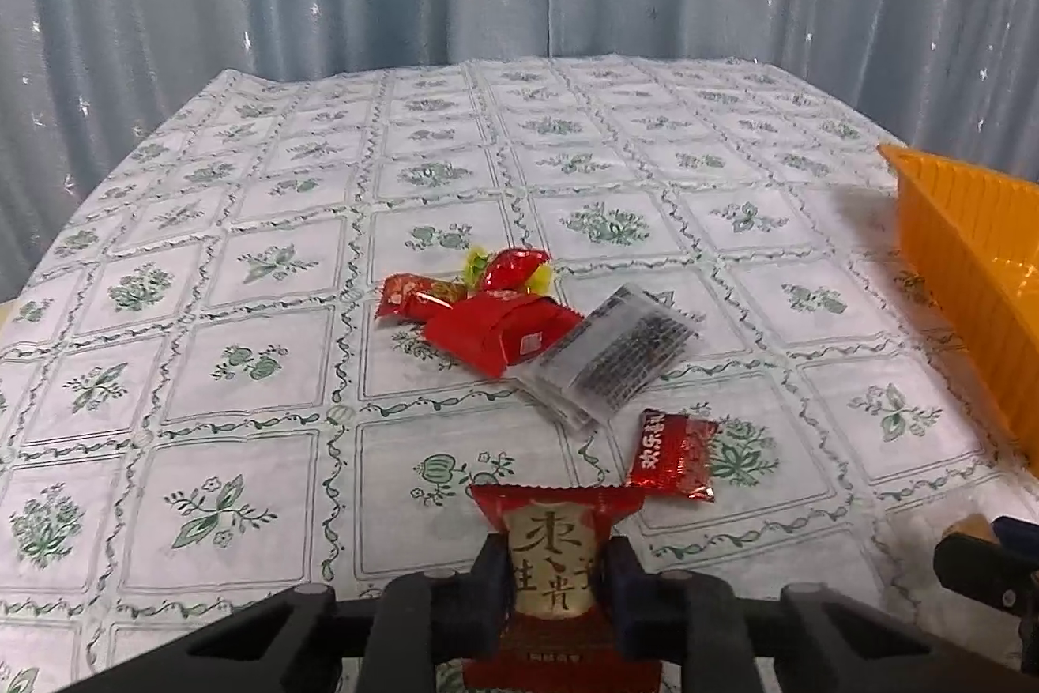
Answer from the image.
Question: If the floral cloth at (190, 381) gets towed away from the middle of the image, which side goes first, left or right?
Answer: Left

Question: Where would you grab the floral cloth at (190, 381), its right or left side, to pull it out toward the nearest side edge of the image?
Answer: Left

